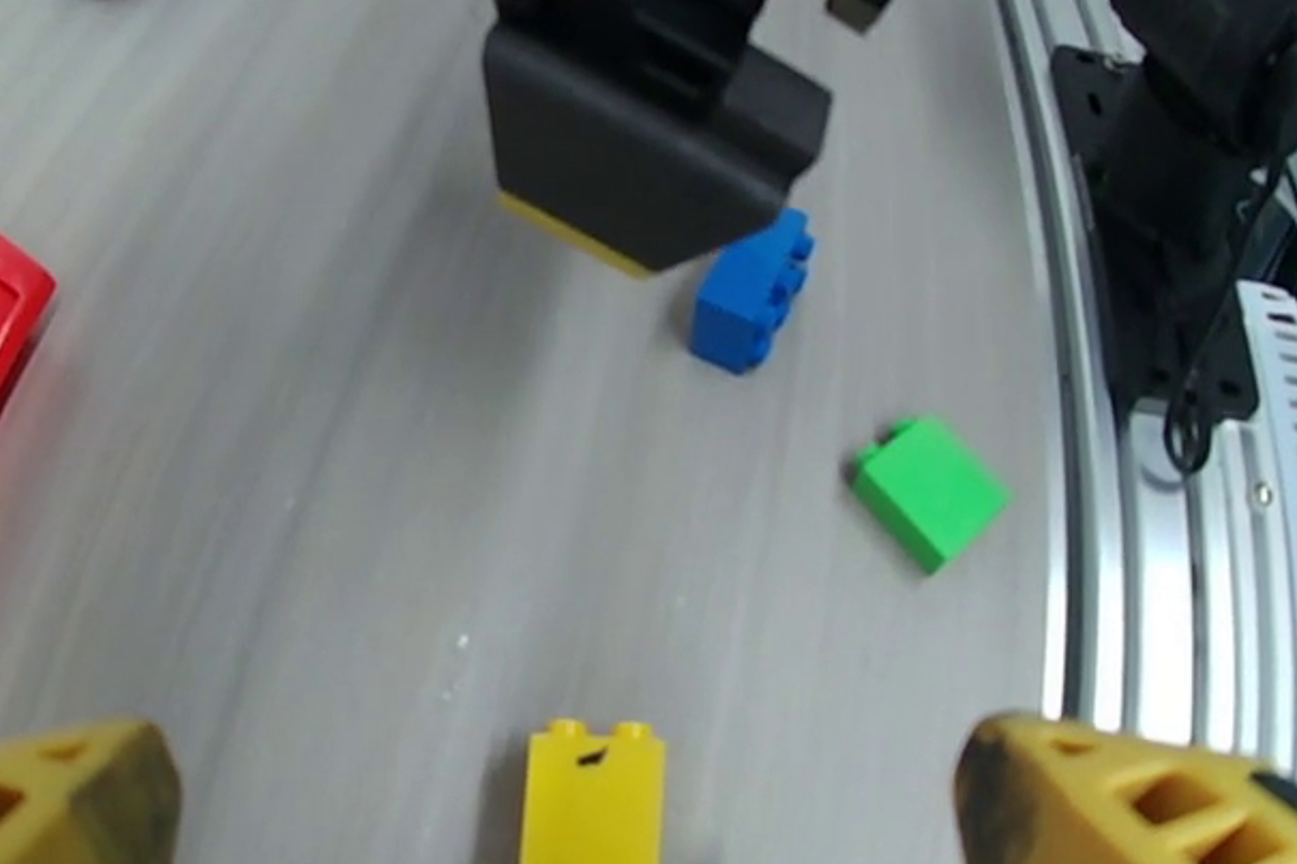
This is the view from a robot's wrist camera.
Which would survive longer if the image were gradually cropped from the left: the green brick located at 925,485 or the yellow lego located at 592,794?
the green brick
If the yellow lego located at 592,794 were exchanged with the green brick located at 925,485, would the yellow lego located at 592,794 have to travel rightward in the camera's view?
yes
